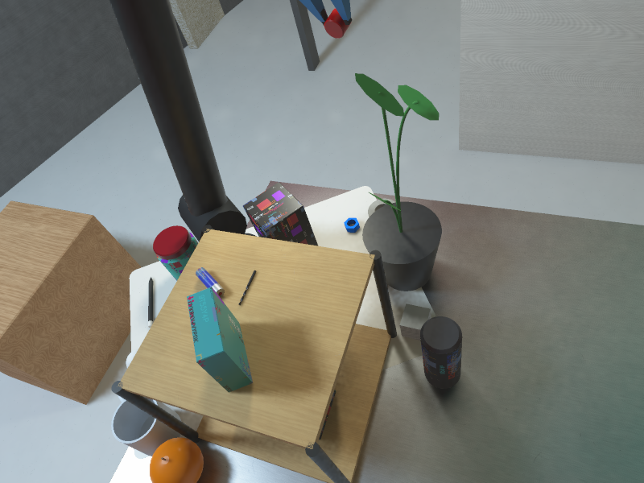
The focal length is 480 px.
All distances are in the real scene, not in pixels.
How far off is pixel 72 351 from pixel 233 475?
52.57 inches

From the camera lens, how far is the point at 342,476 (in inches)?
22.48

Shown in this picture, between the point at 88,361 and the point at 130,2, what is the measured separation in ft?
5.444

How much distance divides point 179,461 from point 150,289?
14.49 inches

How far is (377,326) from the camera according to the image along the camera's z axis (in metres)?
0.786

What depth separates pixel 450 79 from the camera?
8.467 feet

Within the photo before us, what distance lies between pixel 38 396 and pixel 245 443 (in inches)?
64.95

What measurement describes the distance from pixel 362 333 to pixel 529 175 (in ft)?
5.291

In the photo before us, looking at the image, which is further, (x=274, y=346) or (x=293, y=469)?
(x=293, y=469)

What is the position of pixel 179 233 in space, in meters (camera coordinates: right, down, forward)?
(-0.255, -0.014, 0.856)

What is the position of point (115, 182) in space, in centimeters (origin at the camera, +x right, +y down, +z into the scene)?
(-115.7, -33.1, 267.0)

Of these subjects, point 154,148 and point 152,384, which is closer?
point 152,384

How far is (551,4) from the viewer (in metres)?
1.604

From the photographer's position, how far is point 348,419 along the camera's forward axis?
697 millimetres

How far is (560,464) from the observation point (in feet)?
2.018

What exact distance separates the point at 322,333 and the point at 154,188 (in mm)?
2246

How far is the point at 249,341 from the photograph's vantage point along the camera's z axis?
56.1 centimetres

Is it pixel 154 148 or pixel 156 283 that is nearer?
pixel 156 283

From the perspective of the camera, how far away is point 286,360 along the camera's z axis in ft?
1.760

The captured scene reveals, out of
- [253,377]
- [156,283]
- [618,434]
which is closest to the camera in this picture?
[253,377]

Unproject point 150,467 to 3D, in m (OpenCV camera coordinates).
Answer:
(-0.241, 0.316, 0.668)

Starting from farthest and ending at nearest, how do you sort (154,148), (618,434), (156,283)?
(154,148)
(156,283)
(618,434)

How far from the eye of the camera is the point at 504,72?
186.1 cm
